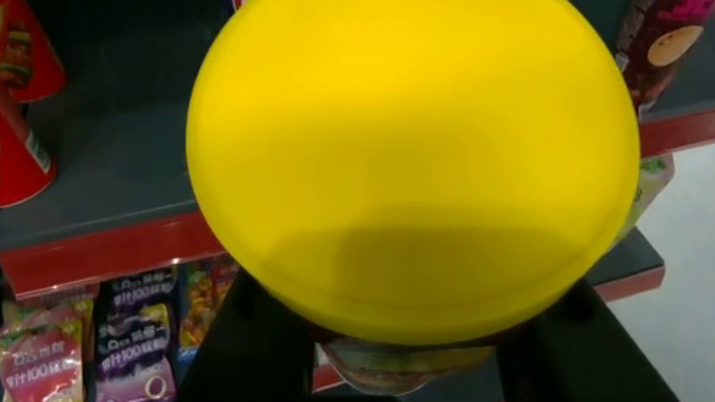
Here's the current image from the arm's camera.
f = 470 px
Measure the straight-line distance from the yellow-lidded can at pixel [414, 130] to the shelf at pixel [117, 195].
(A) 38.4 cm
(B) 19.9 cm
-> A
Taking depth into account, what's the distance between point [46, 140] and point [702, 300]?
(A) 96.4 cm
(B) 173.9 cm
-> B
Depth of the yellow-lidded can at pixel [414, 130] from the viewer?
(A) 6.0 cm
(B) 2.7 cm
-> A
how far away is the shelf at pixel [117, 195] from the camera in this shot
(A) 21.2 cm
(B) 128.2 cm
(C) 70.4 cm
(D) 38.7 cm
-> D
Camera distance of point [46, 140]?
(A) 13.5 cm
(B) 77.4 cm
(C) 43.2 cm
(D) 24.1 cm
-> C
I'd like to know the distance between point [671, 335] and point [245, 244].
(A) 34.8 cm
(B) 76.5 cm
(C) 168.0 cm
(D) 368.9 cm
-> C
